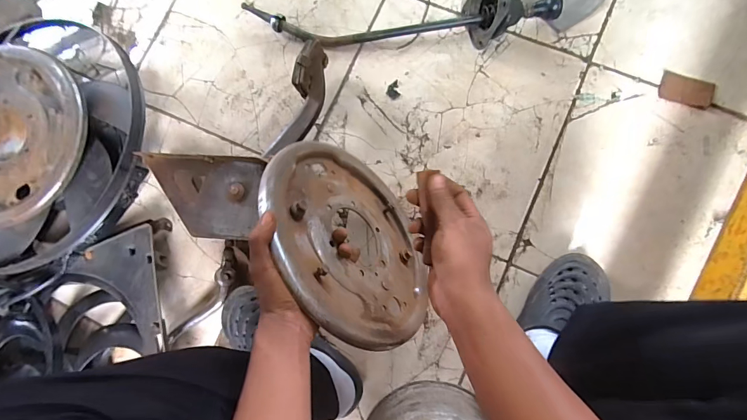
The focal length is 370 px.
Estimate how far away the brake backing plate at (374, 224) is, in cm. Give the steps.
Edges: (297, 142), (390, 349)
Real size ≈ 31.0 cm
Apparent size = √((390 - 297)² + (349 - 142)²) = 227 px
Depth = focal length · real size / apparent size = 370 · 31.0 / 227 = 50.5 cm
